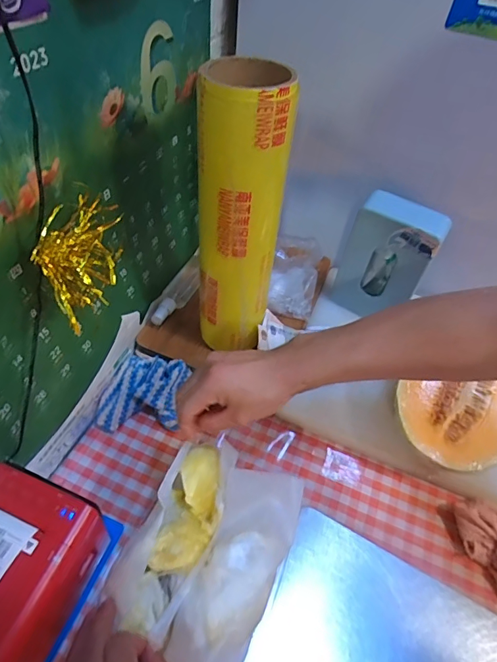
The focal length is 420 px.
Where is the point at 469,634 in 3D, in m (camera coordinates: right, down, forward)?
(0.224, 0.305, 0.464)

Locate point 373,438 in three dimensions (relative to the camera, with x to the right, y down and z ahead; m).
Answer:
(0.157, 0.133, 0.553)

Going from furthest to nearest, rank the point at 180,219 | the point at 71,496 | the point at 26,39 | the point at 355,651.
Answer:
the point at 180,219
the point at 355,651
the point at 71,496
the point at 26,39

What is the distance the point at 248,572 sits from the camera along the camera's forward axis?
1.320 ft

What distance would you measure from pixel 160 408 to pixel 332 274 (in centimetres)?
38.1

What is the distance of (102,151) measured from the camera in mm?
431

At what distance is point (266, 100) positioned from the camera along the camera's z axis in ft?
1.13

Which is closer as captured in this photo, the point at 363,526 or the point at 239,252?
the point at 239,252

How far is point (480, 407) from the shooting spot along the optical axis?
0.52 m

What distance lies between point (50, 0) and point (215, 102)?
0.14m

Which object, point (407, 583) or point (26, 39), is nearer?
point (26, 39)

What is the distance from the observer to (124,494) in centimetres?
51.6

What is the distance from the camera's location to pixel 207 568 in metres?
0.41

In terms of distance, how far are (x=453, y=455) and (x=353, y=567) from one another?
167 mm

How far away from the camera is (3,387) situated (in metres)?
0.41

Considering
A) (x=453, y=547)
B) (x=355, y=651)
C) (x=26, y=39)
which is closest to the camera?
(x=26, y=39)

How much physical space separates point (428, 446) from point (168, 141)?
49.8 centimetres

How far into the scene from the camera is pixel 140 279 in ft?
1.91

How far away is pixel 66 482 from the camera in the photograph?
51.6cm

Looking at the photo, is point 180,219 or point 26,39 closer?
point 26,39

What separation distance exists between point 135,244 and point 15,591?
1.245 feet

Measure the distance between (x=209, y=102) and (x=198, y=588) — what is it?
0.43 m

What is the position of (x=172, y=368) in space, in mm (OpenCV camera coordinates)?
(-105, 49, 586)
